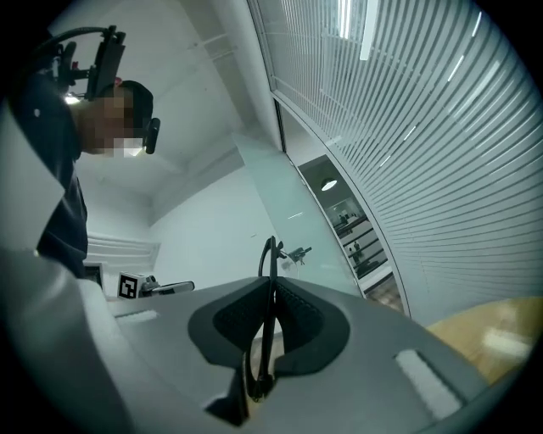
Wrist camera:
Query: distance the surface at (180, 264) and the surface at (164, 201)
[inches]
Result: 55.5 in
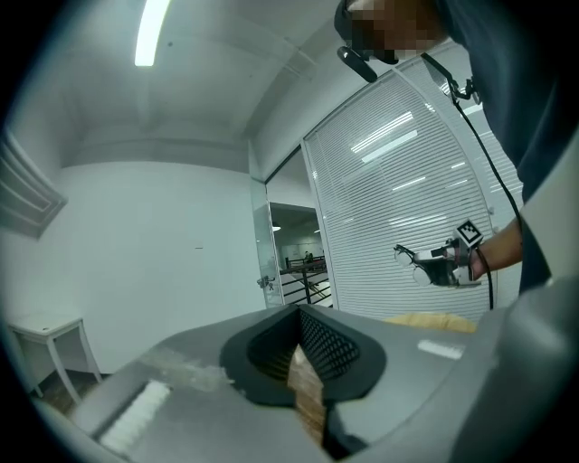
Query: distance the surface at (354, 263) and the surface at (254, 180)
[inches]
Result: 43.3 in
